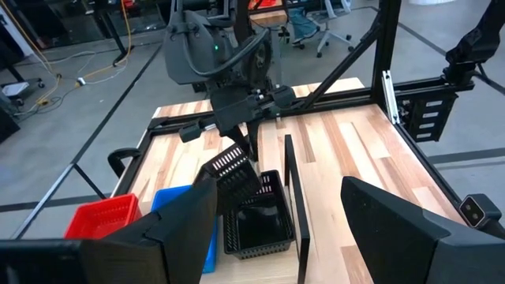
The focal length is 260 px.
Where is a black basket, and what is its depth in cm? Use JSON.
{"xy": [258, 235], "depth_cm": 46.7}
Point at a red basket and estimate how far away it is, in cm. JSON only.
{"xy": [102, 216], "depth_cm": 51.1}
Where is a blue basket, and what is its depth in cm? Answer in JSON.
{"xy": [167, 193], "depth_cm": 49.3}
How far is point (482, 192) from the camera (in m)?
1.402
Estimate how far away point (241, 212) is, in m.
0.510
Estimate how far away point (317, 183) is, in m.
0.587
